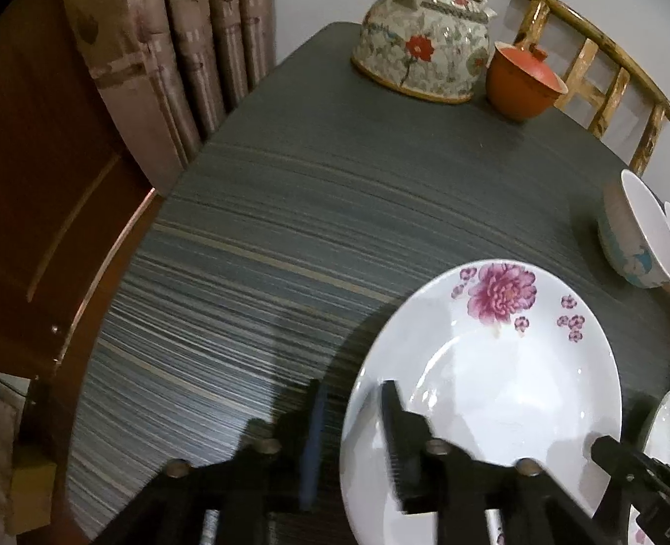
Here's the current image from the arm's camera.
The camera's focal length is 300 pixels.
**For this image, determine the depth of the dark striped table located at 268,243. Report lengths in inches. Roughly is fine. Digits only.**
6

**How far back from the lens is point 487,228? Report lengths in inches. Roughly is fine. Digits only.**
7

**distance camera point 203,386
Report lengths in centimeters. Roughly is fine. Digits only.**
13

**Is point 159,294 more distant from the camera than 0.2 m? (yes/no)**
No

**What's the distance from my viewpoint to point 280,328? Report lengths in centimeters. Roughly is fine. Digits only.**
15

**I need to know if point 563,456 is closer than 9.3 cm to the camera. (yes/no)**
No

